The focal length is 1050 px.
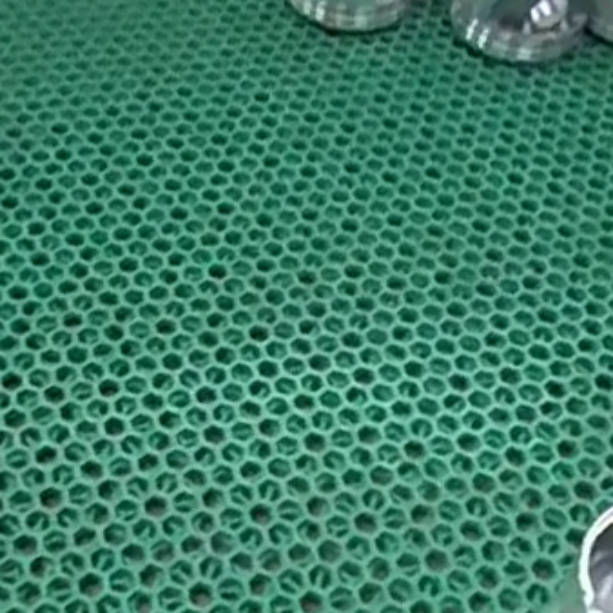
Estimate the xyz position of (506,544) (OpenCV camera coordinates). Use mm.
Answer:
(80, 96, 418)

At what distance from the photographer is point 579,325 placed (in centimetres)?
49.6

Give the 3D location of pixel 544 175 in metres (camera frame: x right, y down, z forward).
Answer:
(0.122, -0.067, 0.562)

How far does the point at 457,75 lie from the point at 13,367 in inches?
12.09

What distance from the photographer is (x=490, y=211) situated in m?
0.543

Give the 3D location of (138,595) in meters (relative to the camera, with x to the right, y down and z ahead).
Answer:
(-0.064, 0.110, 0.388)

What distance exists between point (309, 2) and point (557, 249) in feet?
0.715

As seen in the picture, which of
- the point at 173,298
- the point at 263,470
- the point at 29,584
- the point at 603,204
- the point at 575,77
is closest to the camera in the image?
the point at 29,584

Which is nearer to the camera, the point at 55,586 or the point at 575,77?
the point at 55,586

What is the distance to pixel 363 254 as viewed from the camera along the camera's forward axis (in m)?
0.517

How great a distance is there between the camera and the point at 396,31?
0.634m

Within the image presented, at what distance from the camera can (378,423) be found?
0.451 m

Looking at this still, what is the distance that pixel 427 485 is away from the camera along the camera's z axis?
1.418 feet

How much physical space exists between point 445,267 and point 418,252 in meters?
0.015

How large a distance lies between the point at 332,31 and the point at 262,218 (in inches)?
6.20

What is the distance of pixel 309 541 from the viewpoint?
410mm

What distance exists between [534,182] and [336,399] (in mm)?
177

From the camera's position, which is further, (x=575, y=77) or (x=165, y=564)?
(x=575, y=77)

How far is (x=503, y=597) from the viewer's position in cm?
40.4

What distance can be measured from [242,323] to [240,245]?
0.050 m

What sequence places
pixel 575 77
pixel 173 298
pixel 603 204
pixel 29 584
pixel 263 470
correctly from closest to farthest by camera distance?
pixel 29 584 < pixel 263 470 < pixel 173 298 < pixel 603 204 < pixel 575 77

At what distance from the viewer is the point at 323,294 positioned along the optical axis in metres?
0.497

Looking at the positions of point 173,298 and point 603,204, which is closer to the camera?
point 173,298
